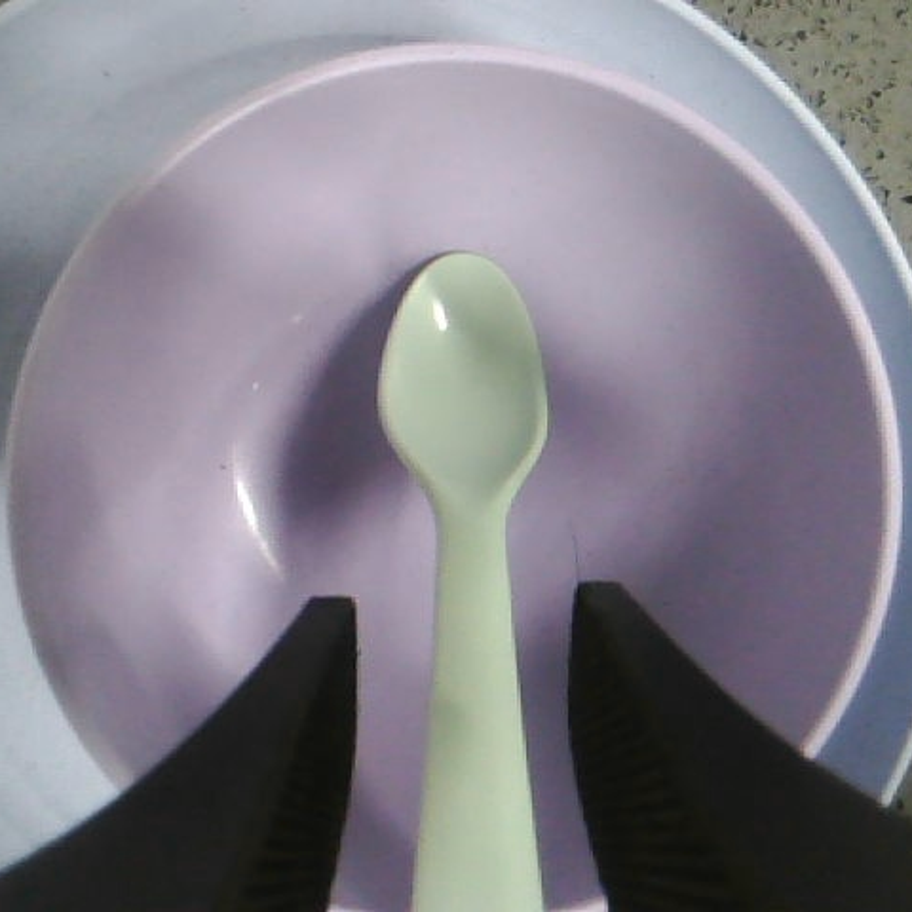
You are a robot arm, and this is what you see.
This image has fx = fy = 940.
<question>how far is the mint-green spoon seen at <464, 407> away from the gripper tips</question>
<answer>Approx. 7.0 cm.</answer>
